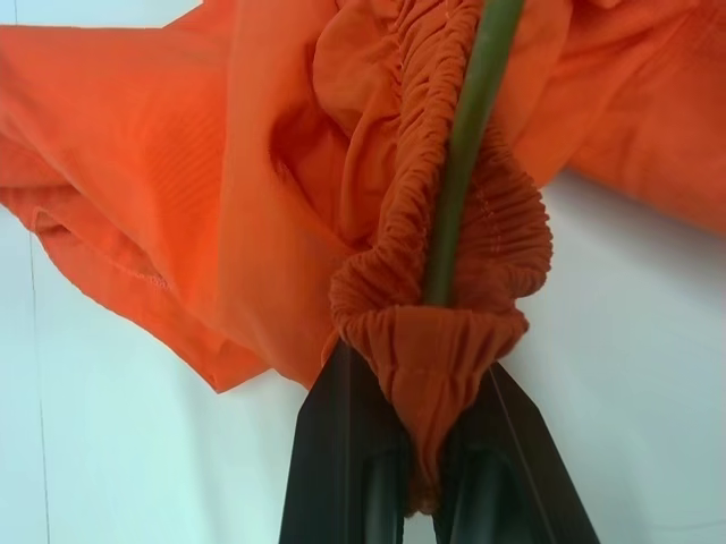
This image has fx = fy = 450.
closer to camera: the surface at (349, 159) or the surface at (200, 221)?

surface at (349, 159)

Depth order question: does the surface at (466, 96) come after the surface at (75, 371) going away from the camera? Reply YES or NO.

NO.

What depth does the camera see the surface at (304, 405) at? Use centimetres.

6.3

i need the depth for the surface at (161, 494)
Use centimetres.

17.3

Quick one: depth of the surface at (363, 337)? Use centimetres.

6.3

Can you measure the surface at (466, 96) to the surface at (304, 405)? Use centimetres.

5.0

